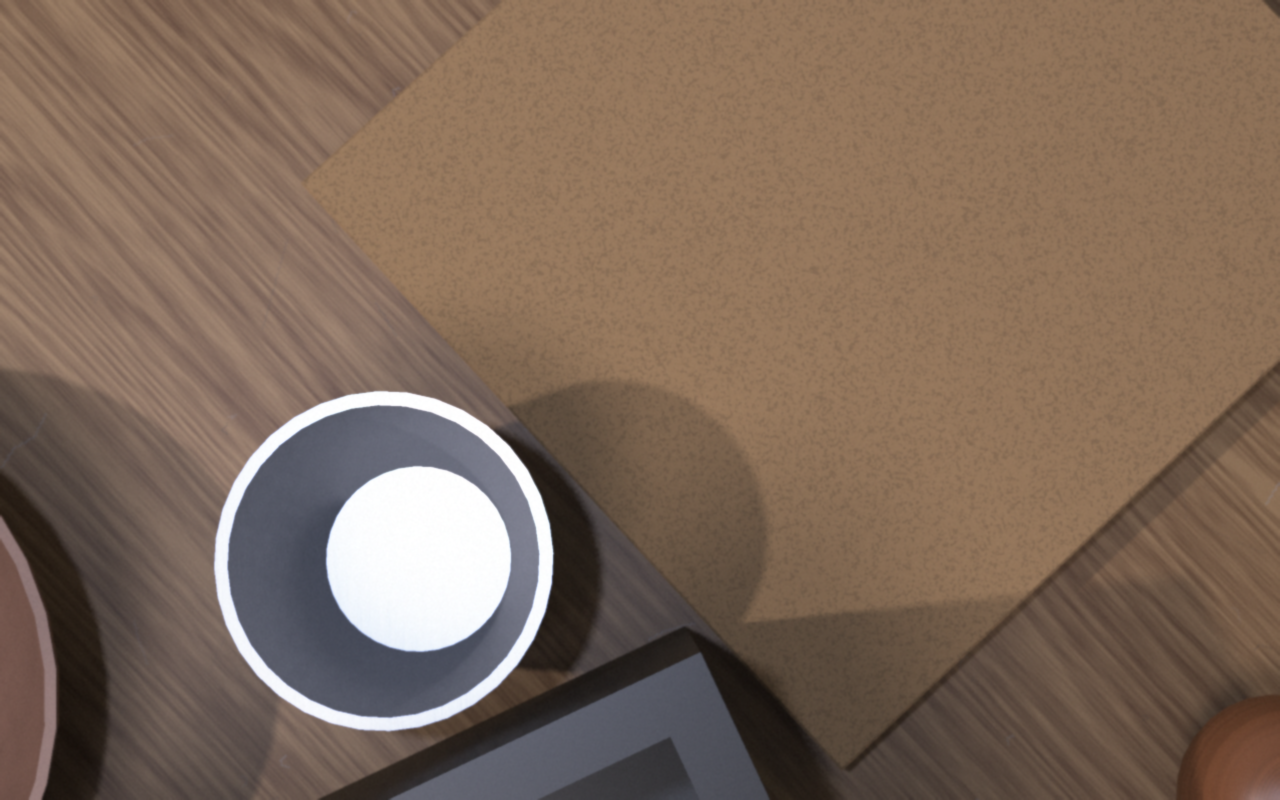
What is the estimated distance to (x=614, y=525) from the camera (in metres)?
0.662

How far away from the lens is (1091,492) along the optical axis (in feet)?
2.098

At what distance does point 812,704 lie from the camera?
0.636 m

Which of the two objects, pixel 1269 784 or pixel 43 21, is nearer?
pixel 1269 784

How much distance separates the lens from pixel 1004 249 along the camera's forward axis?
644mm

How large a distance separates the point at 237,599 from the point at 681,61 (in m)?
0.201

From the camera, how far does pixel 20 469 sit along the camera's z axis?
2.174 feet

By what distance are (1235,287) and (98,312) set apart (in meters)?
0.329

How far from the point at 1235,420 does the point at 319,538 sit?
269 millimetres

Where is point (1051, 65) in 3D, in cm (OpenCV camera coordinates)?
(11.8, -9.6, 64.8)

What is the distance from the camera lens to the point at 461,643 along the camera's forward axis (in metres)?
0.649

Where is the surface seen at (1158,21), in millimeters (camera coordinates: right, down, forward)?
(148, -108, 648)

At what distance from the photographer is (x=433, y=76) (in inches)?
25.48

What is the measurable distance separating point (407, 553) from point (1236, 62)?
0.908 ft

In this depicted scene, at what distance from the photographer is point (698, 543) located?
63.9 cm

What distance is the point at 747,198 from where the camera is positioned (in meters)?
0.645

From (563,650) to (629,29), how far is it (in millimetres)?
180

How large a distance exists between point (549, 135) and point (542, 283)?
1.67 inches

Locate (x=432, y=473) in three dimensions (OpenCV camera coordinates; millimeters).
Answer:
(-60, 21, 659)
